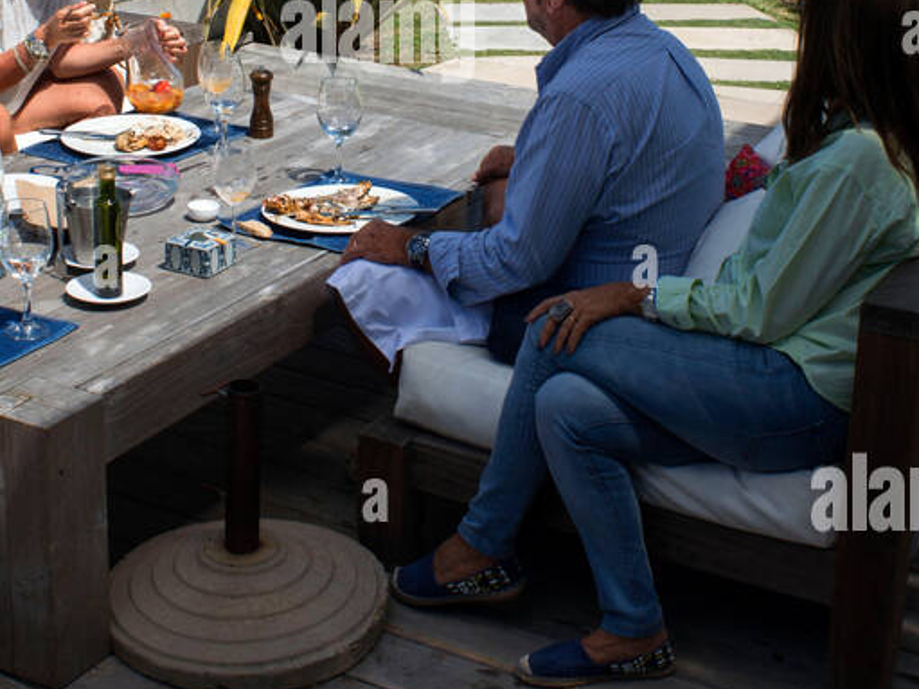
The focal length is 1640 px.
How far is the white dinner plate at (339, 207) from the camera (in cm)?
343.0
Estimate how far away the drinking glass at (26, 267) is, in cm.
293.1
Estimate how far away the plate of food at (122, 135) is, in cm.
383.0
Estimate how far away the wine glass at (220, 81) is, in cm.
366.8
